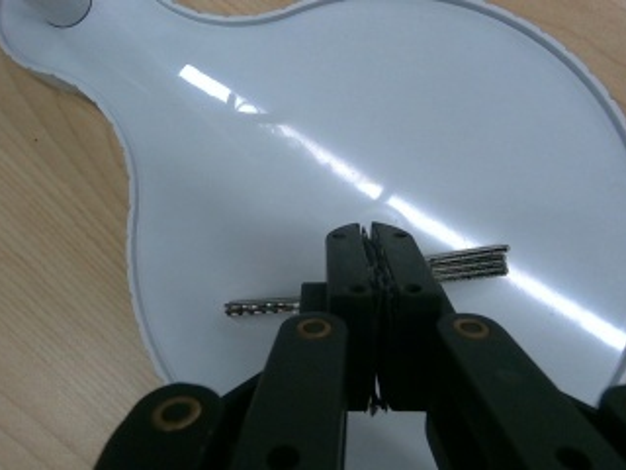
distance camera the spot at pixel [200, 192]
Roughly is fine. 0.15m
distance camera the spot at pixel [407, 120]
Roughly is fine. 0.14m
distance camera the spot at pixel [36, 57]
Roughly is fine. 0.16m
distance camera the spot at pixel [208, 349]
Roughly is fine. 0.14m
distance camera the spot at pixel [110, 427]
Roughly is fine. 0.16m
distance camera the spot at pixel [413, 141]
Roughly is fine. 0.14m
